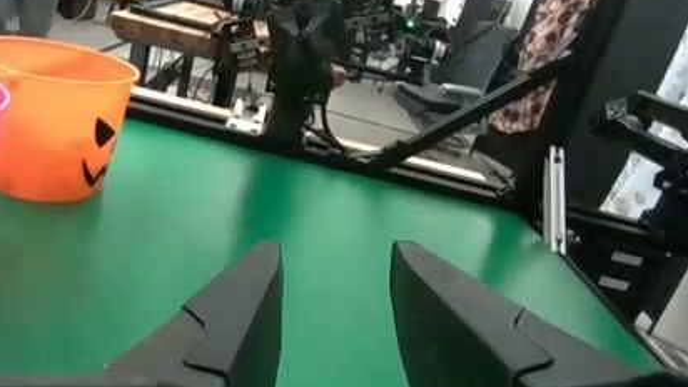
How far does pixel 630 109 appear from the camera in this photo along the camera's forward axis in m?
0.805

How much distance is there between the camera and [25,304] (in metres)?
0.331

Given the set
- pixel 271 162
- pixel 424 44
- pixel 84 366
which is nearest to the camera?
pixel 84 366

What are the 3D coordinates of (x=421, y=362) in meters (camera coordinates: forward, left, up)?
(0.090, -0.012, -0.027)

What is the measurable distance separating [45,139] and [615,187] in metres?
3.163

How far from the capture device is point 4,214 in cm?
41.8

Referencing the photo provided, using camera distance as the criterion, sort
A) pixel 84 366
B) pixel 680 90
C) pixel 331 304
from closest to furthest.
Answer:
pixel 84 366 < pixel 331 304 < pixel 680 90

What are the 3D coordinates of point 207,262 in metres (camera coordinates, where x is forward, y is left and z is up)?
(0.443, 0.114, -0.057)

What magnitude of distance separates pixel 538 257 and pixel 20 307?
0.552 metres

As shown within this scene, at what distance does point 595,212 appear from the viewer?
85.9cm

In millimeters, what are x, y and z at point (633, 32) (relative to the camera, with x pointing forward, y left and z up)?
(3117, -1600, 898)

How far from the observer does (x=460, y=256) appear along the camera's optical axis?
0.607 meters

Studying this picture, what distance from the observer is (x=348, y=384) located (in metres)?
0.360

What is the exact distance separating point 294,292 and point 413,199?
1.077ft

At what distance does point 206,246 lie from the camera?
0.469 metres

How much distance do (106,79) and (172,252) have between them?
221mm

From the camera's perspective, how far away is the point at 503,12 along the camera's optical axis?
14.549ft

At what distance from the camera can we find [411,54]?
1.817m

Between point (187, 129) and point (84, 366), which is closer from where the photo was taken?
point (84, 366)

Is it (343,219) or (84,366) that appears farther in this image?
(343,219)

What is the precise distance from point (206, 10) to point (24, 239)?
202.5cm

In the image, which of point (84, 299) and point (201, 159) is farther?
point (201, 159)

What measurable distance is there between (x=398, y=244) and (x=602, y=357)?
48 mm
